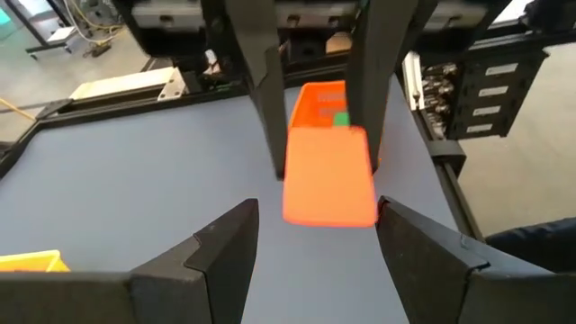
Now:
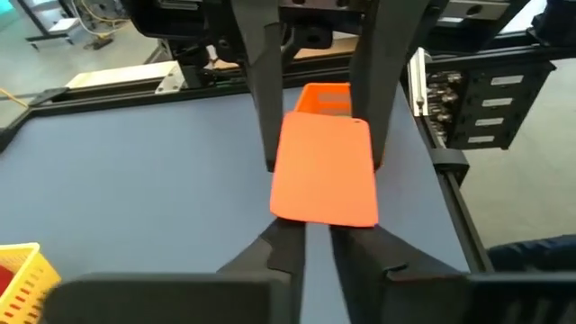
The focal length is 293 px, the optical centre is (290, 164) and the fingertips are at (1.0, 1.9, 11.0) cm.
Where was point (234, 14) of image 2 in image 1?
[237, 40]
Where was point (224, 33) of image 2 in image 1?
[227, 54]
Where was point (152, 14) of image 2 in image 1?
[157, 38]
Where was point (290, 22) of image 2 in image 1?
[284, 34]
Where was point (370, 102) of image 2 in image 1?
[365, 106]
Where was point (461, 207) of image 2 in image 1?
[459, 197]
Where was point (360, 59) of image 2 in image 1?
[353, 70]
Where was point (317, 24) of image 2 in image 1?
[311, 39]
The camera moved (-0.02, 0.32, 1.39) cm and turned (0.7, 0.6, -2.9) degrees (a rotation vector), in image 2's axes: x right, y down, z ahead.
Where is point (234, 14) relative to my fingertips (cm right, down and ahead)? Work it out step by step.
Same point in image 1: (237, 40)
Lens distortion: small
Without the rotation = (237, 40) rotated by (-0.7, -0.6, 2.9) degrees = (240, 41)
Shift in y = 41 - 14 = 27 px
Pixels from centre = 41 - 164 = -123 px
Depth = (focal length * move down - pixels from centre * move ahead) / shift = (293 * 0.32 - (-123) * 1.39) / 27 = (93.76 - (-170.97)) / 27 = 264.73 / 27 = 9.8 cm
Right of the camera = (x - centre x) * depth / focal length = (234 - 290) * 9.8 / 293 = -1.9 cm
Down from the camera = (y - centre y) * depth / focal length = (14 - 164) * 9.8 / 293 = -5.0 cm
Offset = (right, down, depth) - fingertips = (-1.9, -5.0, 9.8) - (1.0, 1.9, 11.0) = (-2.9, -6.9, -1.2) cm
If I closed now, would that point be between the fingertips? no
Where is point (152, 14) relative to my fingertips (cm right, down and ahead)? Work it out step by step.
Same point in image 1: (157, 38)
Lens distortion: small
Without the rotation = (157, 38) rotated by (-0.7, -0.6, 2.9) degrees = (160, 35)
Shift in y = 35 - 14 = 21 px
Pixels from centre = 35 - 164 = -129 px
Depth = (focal length * move down - pixels from centre * move ahead) / shift = (293 * 0.32 - (-129) * 1.39) / 21 = (93.76 - (-179.31)) / 21 = 273.07 / 21 = 13.0 cm
Right of the camera = (x - centre x) * depth / focal length = (152 - 290) * 13.0 / 293 = -6.1 cm
Down from the camera = (y - centre y) * depth / focal length = (14 - 164) * 13.0 / 293 = -6.7 cm
Offset = (right, down, depth) - fingertips = (-6.1, -6.7, 13.0) - (1.0, 1.9, 11.0) = (-7.1, -8.6, 2.0) cm
If I closed now, would that point be between the fingertips? no
